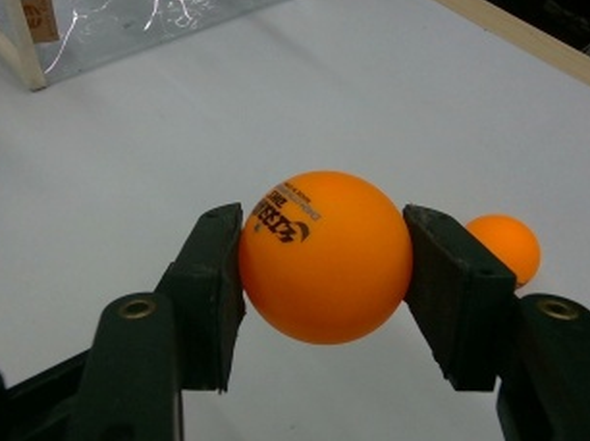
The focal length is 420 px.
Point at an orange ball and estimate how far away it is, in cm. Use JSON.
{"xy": [324, 247], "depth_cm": 7.4}
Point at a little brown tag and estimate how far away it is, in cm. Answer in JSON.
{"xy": [37, 4], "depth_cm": 25.6}
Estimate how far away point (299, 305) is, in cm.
7.4
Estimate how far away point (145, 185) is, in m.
0.239
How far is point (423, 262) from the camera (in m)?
0.083
